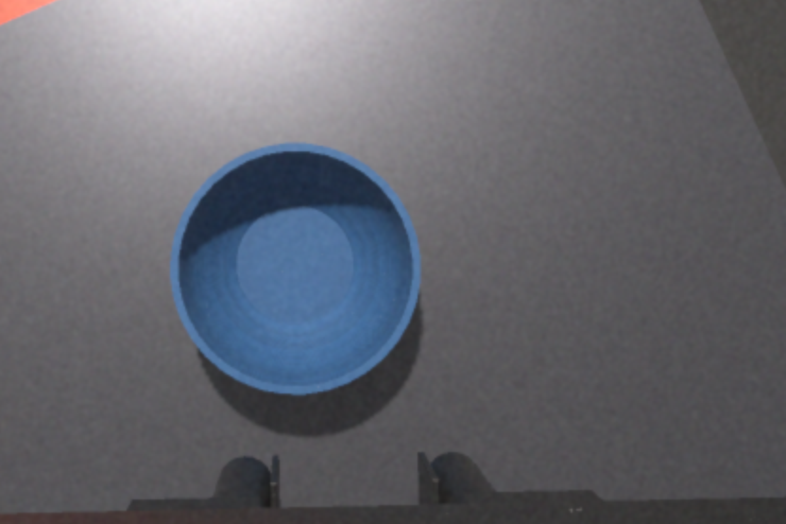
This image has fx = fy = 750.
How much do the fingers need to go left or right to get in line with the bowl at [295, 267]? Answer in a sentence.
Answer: The horizontal offset in the image from the tool tip to the bowl is 1.1 cm to the left.
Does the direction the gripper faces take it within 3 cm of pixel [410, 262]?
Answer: no
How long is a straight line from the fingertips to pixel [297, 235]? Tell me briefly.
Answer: Straight-line range from the fingertips to pixel [297, 235]: 16.3 cm.
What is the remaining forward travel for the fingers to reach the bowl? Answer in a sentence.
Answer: Along the tool axis, the bowl sits beyond the tool tip by 15.4 cm.
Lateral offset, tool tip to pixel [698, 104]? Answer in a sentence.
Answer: The left/right displacement of pixel [698, 104] relative to the tool tip is 16.0 cm to the right.
